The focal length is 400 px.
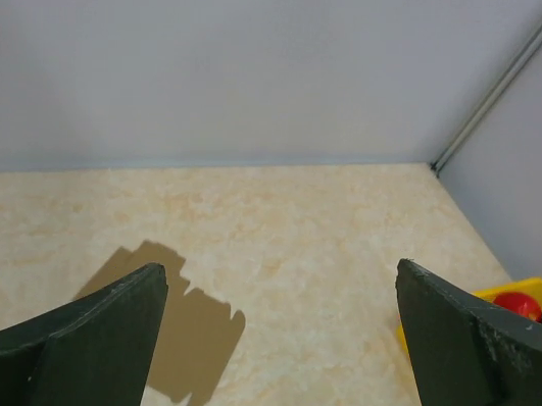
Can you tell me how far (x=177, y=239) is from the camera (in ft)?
2.236

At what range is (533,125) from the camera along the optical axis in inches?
34.01

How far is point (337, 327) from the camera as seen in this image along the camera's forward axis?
2.137 ft

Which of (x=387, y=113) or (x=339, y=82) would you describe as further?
(x=387, y=113)

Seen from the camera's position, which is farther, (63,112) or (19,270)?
(63,112)

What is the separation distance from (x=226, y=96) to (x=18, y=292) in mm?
449

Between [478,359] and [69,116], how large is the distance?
2.305 feet

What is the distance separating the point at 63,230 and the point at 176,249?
0.178 meters

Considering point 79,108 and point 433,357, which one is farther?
point 79,108

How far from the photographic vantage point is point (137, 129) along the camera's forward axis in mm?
713

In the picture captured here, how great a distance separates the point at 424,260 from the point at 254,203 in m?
0.369

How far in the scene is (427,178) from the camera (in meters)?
1.023

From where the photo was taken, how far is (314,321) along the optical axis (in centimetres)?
64.7

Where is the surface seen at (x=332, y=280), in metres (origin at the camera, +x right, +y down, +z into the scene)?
(0.111, 0.139, 0.715)

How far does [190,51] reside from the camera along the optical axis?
0.635 m

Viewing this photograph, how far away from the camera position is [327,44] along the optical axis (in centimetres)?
70.5

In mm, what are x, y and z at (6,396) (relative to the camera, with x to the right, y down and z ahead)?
(-43, 31, 63)

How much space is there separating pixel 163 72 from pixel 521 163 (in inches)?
31.01

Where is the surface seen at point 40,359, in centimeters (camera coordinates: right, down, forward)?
(-4.3, 2.9, 7.2)

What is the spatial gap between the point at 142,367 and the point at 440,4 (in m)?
0.796

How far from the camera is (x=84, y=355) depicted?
8.7 centimetres

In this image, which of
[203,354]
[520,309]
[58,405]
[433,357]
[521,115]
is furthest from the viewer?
[521,115]

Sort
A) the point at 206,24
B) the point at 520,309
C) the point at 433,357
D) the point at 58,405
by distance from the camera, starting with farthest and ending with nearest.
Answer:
the point at 520,309
the point at 206,24
the point at 433,357
the point at 58,405
